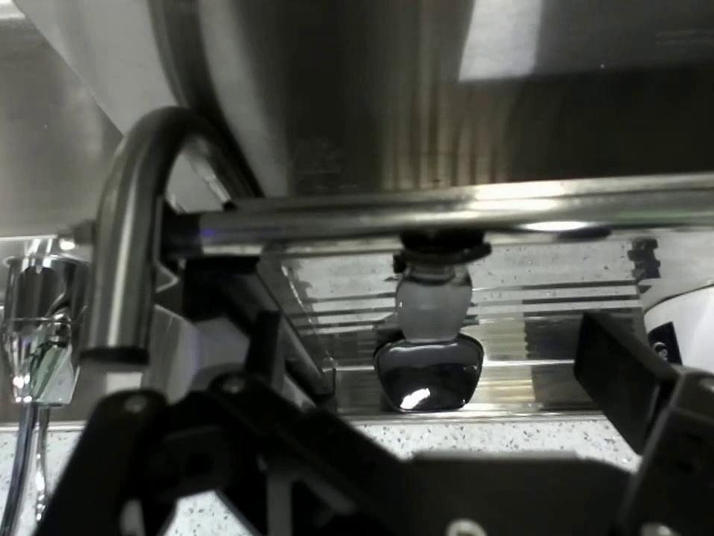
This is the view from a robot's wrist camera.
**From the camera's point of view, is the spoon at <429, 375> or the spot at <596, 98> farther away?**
The spoon at <429, 375> is more distant.

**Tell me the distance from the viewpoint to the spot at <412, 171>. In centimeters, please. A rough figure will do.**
Close to 22 centimeters.

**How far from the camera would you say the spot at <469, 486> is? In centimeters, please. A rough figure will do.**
The depth is 9 centimeters.

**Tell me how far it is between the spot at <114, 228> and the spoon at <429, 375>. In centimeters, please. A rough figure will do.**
Around 18 centimeters.

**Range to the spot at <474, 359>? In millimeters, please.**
Approximately 271 millimeters.

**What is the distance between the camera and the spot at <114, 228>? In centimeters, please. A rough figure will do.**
13 centimeters.

